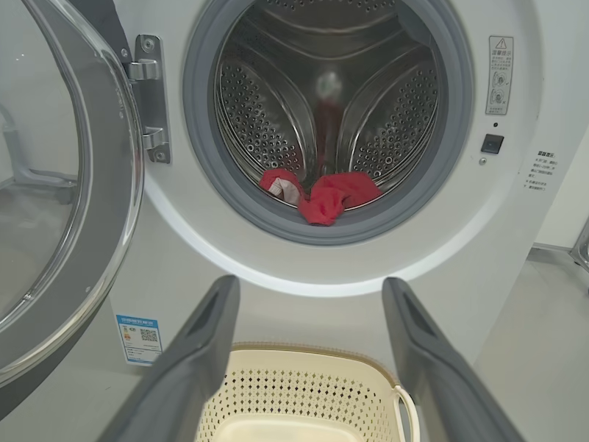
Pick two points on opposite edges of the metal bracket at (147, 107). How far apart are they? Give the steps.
True size ≈ 13.7 cm
Opposite edges: (141, 34), (153, 161)
Size in pixels = √((153 - 141)² + (161 - 34)²) = 128 px
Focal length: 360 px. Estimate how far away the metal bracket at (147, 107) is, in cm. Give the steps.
Distance = focal length × true size / size in pixels = 360 × 13.7 / 128 = 38.5 cm
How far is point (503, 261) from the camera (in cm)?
48.0
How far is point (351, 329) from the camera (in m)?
0.549
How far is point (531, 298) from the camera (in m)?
1.023
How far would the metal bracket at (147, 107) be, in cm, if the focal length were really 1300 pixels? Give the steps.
Distance = focal length × true size / size in pixels = 1300 × 13.7 / 128 = 139.1 cm
